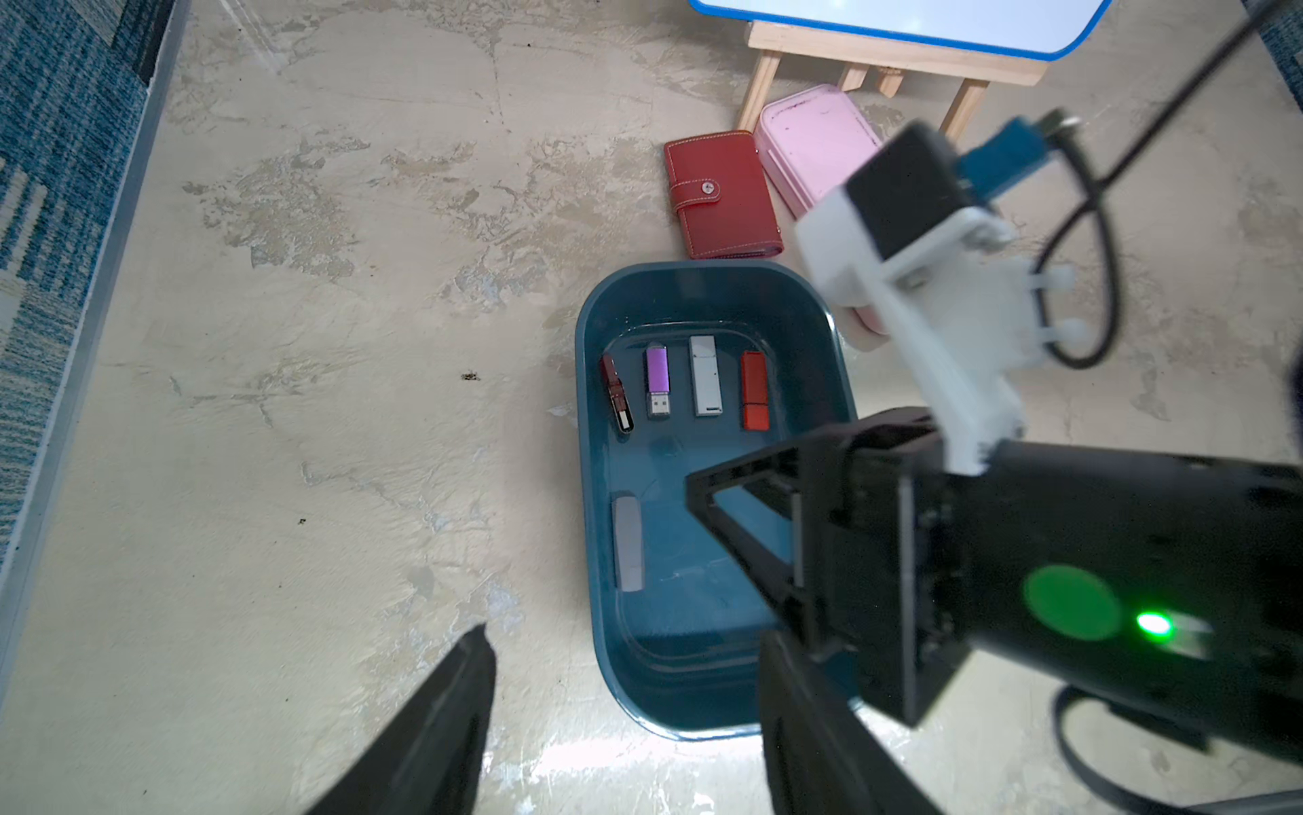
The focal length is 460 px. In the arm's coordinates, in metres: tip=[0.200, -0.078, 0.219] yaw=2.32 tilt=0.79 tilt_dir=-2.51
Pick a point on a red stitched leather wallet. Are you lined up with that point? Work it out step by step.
Red stitched leather wallet: pixel (719, 194)
Spot straight below the gripper: (603, 598)
Offset right in the image ≈ 0.088 m
Offset up in the image ≈ 0.273 m
Image right, in the arm's axes = (cos(yaw), sin(yaw)) = (cos(2.32), sin(2.32)) = (-0.681, 0.732)
Image up, in the arm's axes = (-sin(yaw), cos(yaw)) = (-0.732, -0.681)
Move = offset right × image right + offset up × image up = 0.088 × (-0.681, 0.732) + 0.273 × (-0.732, -0.681) = (-0.260, -0.121) m
New position = tip + move = (0.200, -0.078) + (-0.260, -0.121) = (-0.060, -0.199) m
Distance to move = √((-0.260)² + (-0.121)²) = 0.287 m
Lined up (within 0.02 m)? 0.287 ≥ 0.02, so no
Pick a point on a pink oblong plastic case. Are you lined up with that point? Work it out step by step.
Pink oblong plastic case: pixel (810, 142)
Spot straight below the gripper: (603, 598)
Offset right in the image ≈ 0.161 m
Offset up in the image ≈ 0.312 m
Image right, in the arm's axes = (cos(yaw), sin(yaw)) = (cos(2.32), sin(2.32)) = (-0.681, 0.732)
Image up, in the arm's axes = (-sin(yaw), cos(yaw)) = (-0.732, -0.681)
Move = offset right × image right + offset up × image up = 0.161 × (-0.681, 0.732) + 0.312 × (-0.732, -0.681) = (-0.338, -0.095) m
New position = tip + move = (0.200, -0.078) + (-0.338, -0.095) = (-0.138, -0.173) m
Distance to move = √((-0.338)² + (-0.095)²) = 0.351 m
Lined up (within 0.02 m)? 0.351 ≥ 0.02, so no
